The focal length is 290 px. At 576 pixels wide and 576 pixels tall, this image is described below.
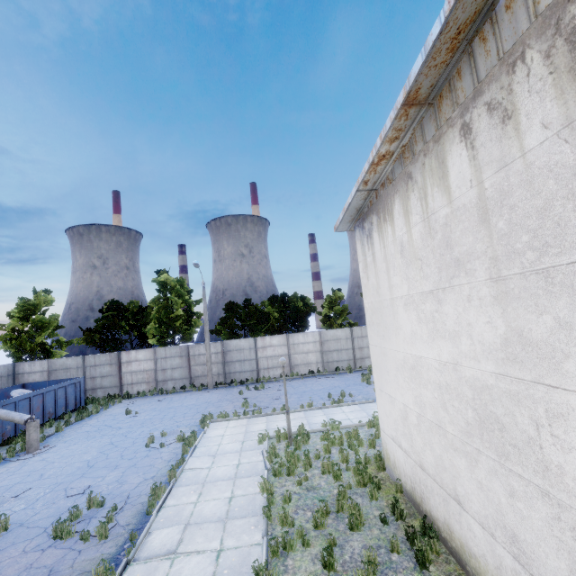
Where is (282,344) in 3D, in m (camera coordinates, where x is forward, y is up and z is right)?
(25.73, -5.03, -0.52)

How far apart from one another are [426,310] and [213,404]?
661 inches

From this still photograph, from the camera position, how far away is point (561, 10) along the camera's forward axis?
2900mm

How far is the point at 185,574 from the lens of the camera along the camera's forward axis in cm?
599

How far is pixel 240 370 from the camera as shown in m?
25.2

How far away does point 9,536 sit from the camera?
7758mm

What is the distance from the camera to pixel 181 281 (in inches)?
1101

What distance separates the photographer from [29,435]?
13.6m

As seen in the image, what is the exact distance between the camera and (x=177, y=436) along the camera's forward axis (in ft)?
43.0

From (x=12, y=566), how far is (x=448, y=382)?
1061cm

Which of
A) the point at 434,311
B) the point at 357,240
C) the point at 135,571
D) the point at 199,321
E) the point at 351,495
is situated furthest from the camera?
the point at 199,321

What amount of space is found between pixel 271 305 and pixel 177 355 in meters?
10.9

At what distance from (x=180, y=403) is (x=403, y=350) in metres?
17.8

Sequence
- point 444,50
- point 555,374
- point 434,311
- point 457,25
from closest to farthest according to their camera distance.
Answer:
point 555,374, point 457,25, point 444,50, point 434,311

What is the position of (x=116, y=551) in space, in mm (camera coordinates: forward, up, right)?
(6840, -6252, -4072)

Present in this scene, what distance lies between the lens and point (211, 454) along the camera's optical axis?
11.5 metres

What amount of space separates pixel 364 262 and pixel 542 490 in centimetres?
662

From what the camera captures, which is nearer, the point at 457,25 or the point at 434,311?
the point at 457,25

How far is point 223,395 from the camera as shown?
69.3 feet

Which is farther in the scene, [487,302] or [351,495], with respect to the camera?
[351,495]

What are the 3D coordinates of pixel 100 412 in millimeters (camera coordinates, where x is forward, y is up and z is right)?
(19812, -8575, -12909)

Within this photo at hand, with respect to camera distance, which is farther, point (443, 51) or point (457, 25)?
point (443, 51)

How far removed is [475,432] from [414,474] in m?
3.24
